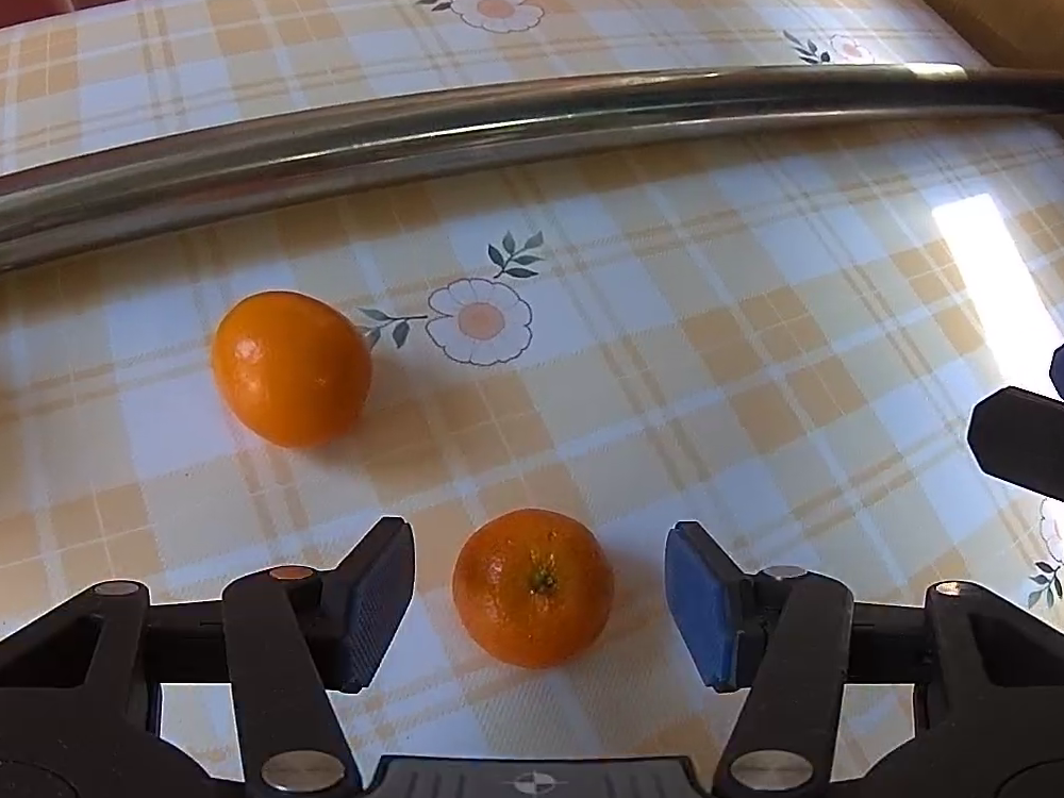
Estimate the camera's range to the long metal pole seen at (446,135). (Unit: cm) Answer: Roughly 23.5 cm
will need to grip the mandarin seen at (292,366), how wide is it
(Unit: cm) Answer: Roughly 4.0 cm
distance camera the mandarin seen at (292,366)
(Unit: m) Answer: Roughly 0.175 m
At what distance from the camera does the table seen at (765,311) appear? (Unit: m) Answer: Roughly 0.255 m
